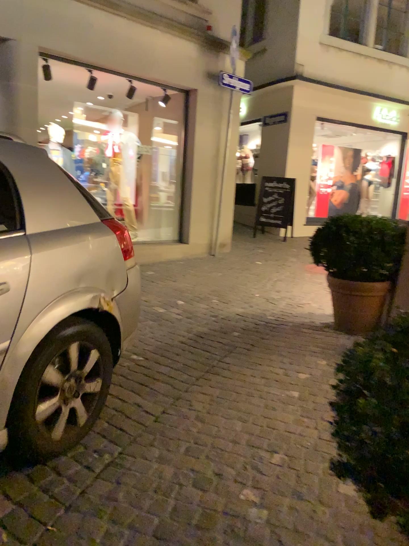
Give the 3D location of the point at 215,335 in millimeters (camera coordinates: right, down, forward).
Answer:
(95, 562, 3746)

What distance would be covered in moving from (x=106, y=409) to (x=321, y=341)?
6.18 feet

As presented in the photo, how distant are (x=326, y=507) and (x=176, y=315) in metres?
2.56

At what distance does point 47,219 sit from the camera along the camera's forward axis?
1918 millimetres

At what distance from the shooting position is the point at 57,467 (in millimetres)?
1945

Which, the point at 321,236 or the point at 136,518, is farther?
the point at 321,236

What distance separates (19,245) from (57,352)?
493mm

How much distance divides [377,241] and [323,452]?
6.56 ft

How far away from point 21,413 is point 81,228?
83 centimetres

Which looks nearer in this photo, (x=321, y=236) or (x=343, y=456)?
(x=343, y=456)

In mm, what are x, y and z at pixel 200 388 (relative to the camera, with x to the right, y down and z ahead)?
(-21, 747, 2787)

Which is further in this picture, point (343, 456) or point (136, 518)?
point (136, 518)

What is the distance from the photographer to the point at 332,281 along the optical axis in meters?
3.77

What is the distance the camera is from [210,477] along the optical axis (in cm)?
195

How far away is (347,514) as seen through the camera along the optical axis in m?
1.76

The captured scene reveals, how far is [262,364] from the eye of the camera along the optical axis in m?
3.17

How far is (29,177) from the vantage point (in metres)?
1.87

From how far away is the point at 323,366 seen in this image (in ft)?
10.3

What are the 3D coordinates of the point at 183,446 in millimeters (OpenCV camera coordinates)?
(-98, 858, 2170)

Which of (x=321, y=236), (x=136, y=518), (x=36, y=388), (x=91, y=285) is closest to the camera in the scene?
(x=136, y=518)

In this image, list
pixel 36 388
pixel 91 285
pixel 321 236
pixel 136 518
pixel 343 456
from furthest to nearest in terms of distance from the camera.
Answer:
pixel 321 236
pixel 91 285
pixel 36 388
pixel 136 518
pixel 343 456

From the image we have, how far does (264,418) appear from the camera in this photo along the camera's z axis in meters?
2.45

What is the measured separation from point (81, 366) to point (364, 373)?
1.50 metres
